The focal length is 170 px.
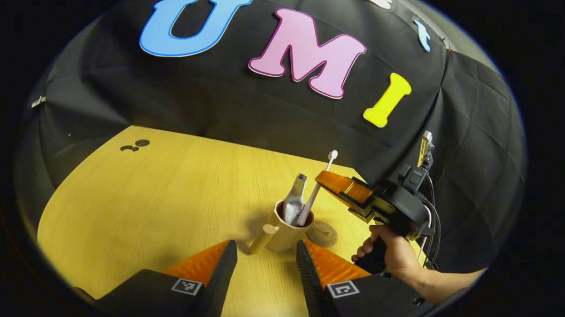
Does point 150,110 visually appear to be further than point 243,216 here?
Yes

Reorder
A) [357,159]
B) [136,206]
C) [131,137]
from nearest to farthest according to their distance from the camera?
[136,206] → [131,137] → [357,159]

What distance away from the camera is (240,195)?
0.407 m

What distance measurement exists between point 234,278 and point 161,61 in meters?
0.683

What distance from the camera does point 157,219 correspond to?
0.242 m

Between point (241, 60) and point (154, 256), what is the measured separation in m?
0.604

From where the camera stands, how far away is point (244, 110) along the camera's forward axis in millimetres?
565

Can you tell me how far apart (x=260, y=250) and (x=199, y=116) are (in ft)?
1.711

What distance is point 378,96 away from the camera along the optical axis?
597mm

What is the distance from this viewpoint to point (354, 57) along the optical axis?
0.483 metres

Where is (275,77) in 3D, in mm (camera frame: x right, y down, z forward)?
(-18, -304, 504)

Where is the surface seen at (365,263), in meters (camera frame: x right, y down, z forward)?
(0.132, 0.177, 0.191)

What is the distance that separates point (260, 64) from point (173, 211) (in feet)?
1.703

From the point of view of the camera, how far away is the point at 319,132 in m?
0.678

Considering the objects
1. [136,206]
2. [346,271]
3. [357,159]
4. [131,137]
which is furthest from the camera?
[357,159]

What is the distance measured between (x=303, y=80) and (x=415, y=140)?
0.749m

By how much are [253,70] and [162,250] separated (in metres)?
0.580

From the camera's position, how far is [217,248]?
0.113 m

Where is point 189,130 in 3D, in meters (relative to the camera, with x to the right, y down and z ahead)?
(-0.347, -0.125, 0.569)

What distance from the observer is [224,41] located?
0.387 meters

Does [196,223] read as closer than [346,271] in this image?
No

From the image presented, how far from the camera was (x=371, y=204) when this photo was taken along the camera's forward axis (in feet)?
0.661

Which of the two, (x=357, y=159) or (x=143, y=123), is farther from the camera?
(x=357, y=159)
